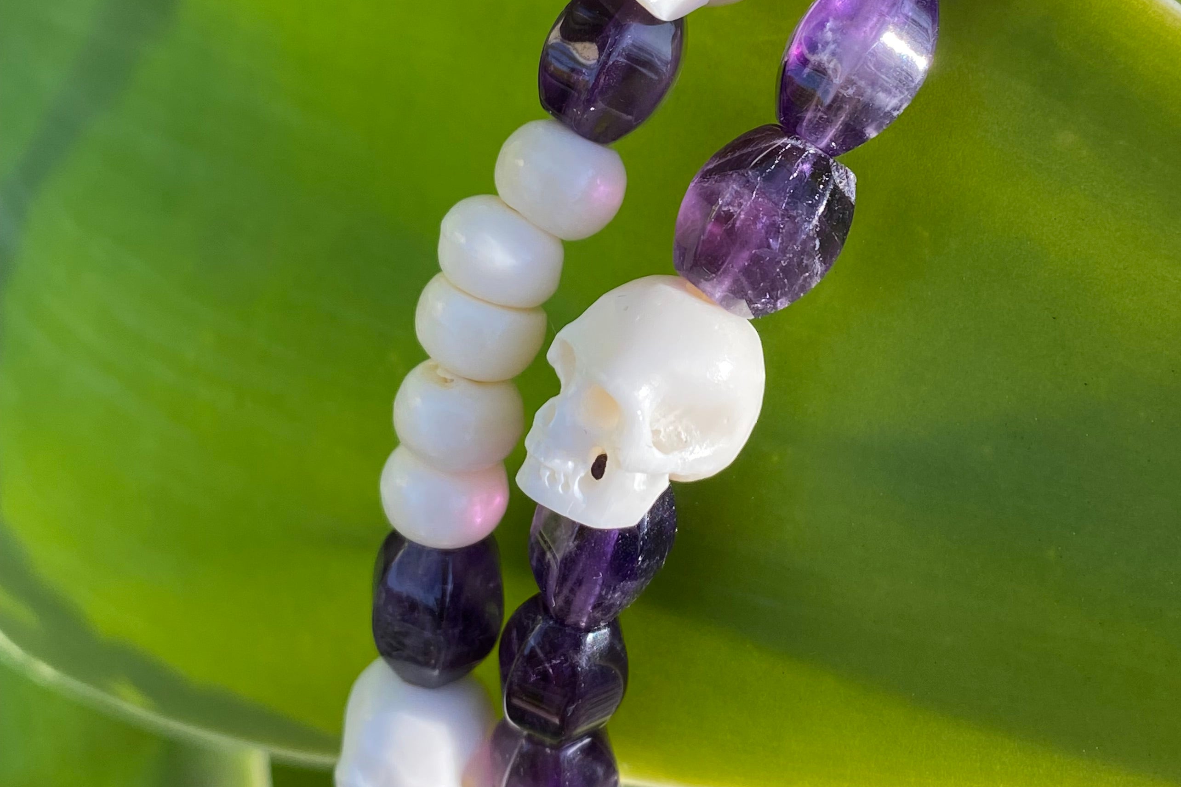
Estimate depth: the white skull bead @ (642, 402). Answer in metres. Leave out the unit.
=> 0.090
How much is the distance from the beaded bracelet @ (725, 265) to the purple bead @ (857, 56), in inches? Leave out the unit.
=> 0.5
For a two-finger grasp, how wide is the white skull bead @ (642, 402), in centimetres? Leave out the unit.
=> 1.0
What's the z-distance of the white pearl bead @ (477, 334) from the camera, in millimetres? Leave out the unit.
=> 99
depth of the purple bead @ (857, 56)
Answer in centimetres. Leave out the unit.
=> 9.0
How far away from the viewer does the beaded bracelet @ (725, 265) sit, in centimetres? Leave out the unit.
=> 9.3
